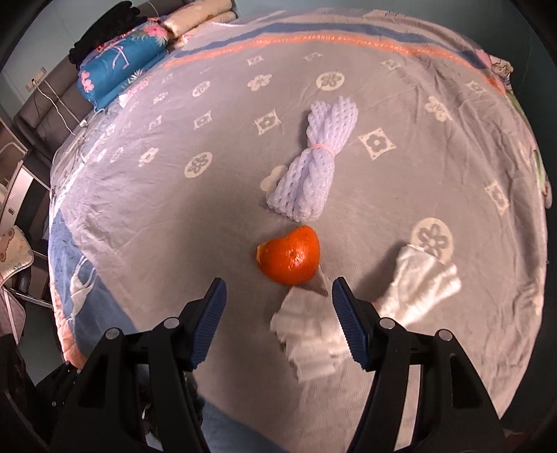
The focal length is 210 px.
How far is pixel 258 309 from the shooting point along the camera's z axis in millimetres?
170

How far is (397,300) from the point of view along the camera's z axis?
0.125m

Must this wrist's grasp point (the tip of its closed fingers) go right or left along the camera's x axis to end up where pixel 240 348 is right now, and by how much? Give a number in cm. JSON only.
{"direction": "left", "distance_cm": 3.4}

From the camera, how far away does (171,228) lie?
23.4 cm

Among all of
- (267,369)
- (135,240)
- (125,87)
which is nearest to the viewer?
(267,369)

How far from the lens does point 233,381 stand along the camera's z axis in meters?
0.144

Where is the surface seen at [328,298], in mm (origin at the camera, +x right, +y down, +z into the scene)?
(38, 55, 155)

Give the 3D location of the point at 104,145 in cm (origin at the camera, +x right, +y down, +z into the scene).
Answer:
(-54.0, -24.7, 45.8)

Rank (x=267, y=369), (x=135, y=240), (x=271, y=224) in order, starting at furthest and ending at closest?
(x=135, y=240)
(x=271, y=224)
(x=267, y=369)

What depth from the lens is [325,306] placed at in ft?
0.482

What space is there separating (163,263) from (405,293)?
23.6 cm

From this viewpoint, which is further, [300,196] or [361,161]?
[361,161]

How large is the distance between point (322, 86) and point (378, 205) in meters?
0.196

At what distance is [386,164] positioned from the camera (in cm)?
19.5

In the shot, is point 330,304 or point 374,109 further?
point 374,109

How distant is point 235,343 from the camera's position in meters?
0.160

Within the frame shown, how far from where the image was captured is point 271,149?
245 mm

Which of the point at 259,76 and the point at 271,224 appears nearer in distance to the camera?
the point at 271,224

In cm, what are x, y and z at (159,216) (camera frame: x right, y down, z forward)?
(-15.8, -1.2, 24.9)

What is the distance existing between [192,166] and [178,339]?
0.254m

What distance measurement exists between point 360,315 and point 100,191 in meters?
0.495

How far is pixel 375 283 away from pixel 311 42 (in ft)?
1.600

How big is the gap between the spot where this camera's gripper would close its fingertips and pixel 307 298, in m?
0.040

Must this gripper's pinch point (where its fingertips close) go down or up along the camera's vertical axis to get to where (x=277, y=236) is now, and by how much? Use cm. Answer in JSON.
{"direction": "up", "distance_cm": 2.7}

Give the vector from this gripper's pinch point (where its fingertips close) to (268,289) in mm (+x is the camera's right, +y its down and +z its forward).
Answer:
(-11, 18, 47)

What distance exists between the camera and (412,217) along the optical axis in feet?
0.549
